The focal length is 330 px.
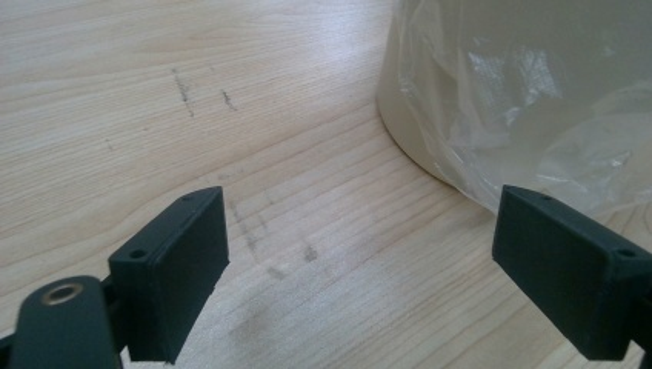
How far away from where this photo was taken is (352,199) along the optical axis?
163 mm

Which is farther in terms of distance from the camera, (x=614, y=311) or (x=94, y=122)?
(x=94, y=122)

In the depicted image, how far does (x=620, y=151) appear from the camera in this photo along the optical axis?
113 mm

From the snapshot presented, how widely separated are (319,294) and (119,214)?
0.322 feet

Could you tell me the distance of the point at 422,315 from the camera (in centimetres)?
13.7

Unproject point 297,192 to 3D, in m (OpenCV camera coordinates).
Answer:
(-0.014, 0.004, 0.163)

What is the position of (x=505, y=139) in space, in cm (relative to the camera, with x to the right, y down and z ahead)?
(6.3, -1.6, 11.6)

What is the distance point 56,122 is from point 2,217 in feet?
0.18

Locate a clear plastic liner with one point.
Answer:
[554, 116]

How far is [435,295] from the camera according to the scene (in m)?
0.14

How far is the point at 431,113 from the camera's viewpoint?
134 mm

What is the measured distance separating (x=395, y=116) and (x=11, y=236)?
184 mm

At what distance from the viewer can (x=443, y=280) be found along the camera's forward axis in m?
0.14

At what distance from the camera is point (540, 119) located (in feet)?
0.35

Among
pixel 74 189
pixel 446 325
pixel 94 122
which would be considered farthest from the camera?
pixel 94 122

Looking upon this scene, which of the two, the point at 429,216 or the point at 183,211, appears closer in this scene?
the point at 183,211

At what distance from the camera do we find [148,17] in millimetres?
228
